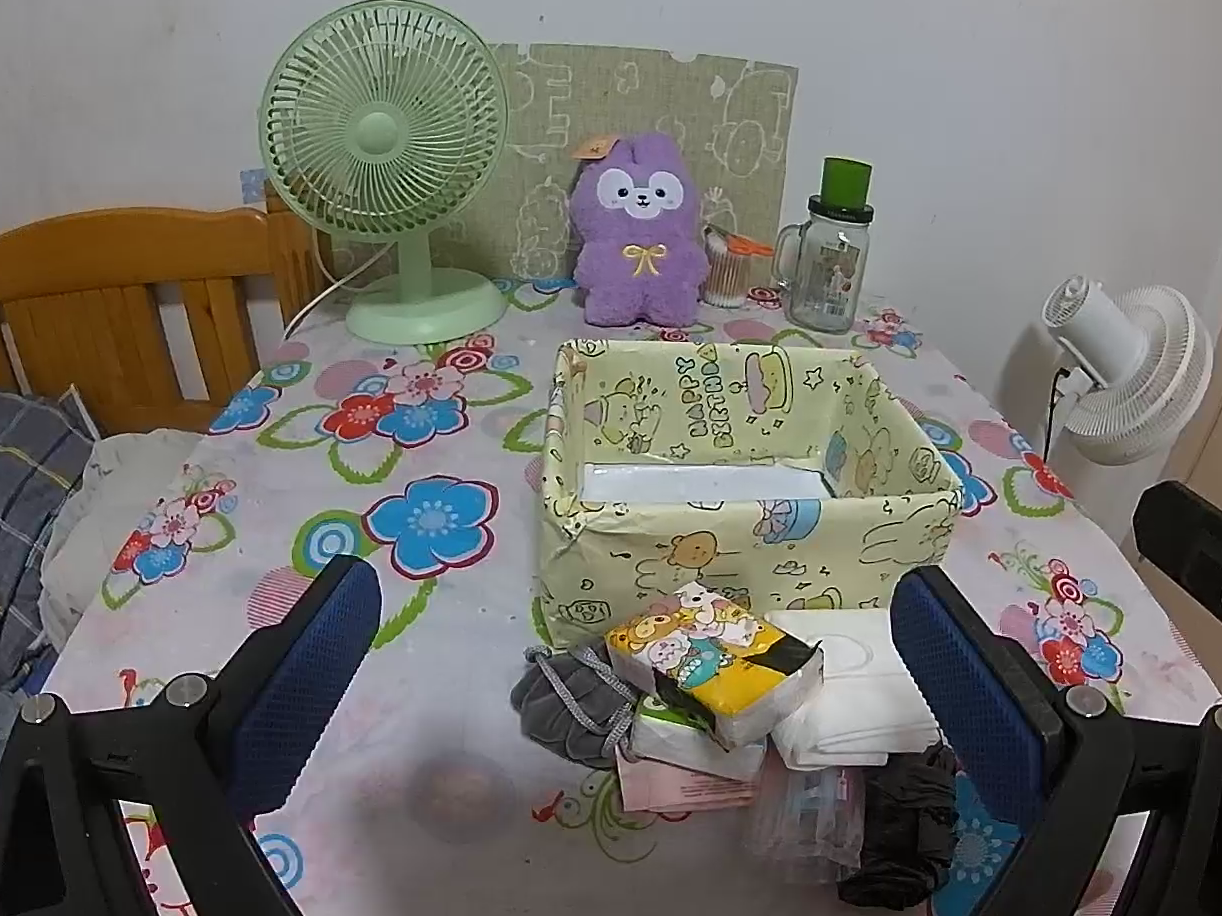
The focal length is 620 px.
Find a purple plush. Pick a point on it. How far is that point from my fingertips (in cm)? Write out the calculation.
Where the fingertips would meet: pixel (630, 545), depth ≈ 13.1 cm
Purple plush: pixel (634, 202), depth ≈ 60.9 cm
Forward = object depth - fingertip depth = 60.9 - 13.1 = 47.8 cm
Right of the fingertips ≈ 0.3 cm
Down from the fingertips ≈ -22.1 cm
Straight-line distance = sqrt(forward^2 + right^2 + down^2) = sqrt(47.8^2 + 0.3^2 + (-22.1)^2) = 52.7 cm
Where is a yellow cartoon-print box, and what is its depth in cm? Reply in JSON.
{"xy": [628, 401], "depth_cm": 37.8}
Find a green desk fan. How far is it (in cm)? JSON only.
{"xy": [384, 117], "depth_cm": 42.0}
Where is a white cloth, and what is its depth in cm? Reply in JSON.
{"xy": [128, 473], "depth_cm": 48.2}
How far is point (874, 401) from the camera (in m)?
0.345
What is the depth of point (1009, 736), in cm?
6.1
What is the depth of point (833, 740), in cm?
19.3
